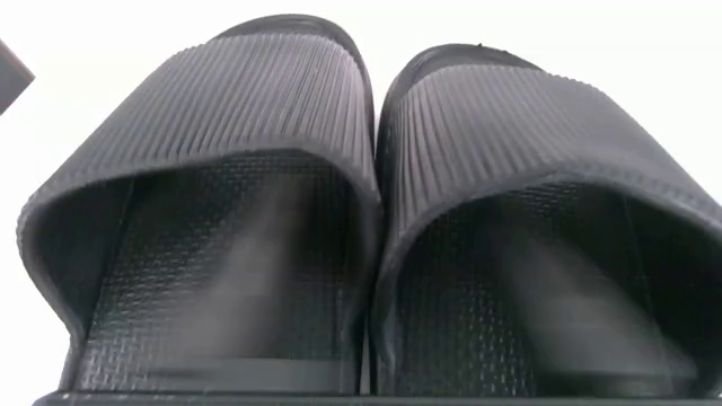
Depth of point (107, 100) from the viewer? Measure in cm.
Around 21.3 centimeters.
